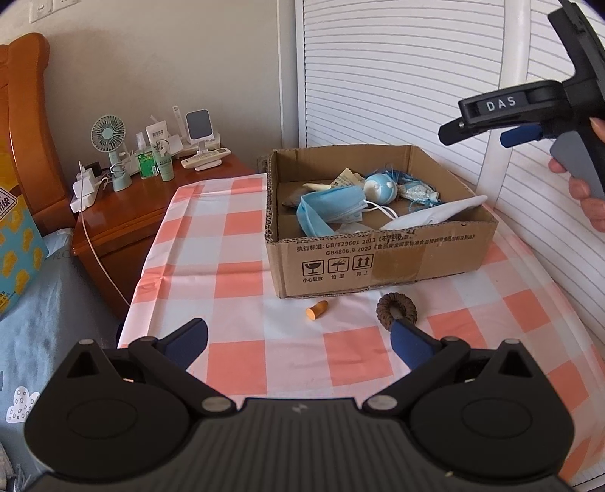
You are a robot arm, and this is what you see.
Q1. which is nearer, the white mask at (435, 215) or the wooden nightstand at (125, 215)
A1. the white mask

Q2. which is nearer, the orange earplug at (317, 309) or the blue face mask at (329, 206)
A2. the orange earplug

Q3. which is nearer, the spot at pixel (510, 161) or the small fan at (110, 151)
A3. the spot at pixel (510, 161)

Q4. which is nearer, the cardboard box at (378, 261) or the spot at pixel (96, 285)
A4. the cardboard box at (378, 261)

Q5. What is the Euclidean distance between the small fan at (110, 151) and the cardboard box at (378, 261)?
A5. approx. 28.3 inches

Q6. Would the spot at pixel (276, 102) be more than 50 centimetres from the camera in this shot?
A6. yep

